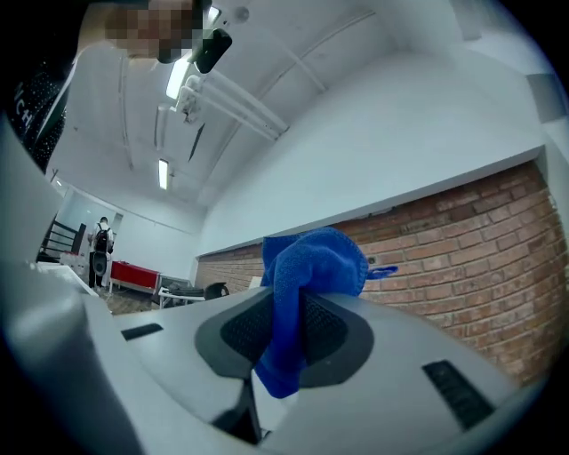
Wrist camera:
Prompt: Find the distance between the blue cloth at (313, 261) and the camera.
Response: 9.7 cm

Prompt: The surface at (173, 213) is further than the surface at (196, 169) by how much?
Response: 76.4 cm

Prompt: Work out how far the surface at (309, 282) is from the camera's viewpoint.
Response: 9.8 cm

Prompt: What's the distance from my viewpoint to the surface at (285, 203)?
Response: 100.1 cm

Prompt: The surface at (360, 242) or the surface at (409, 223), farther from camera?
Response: the surface at (360, 242)

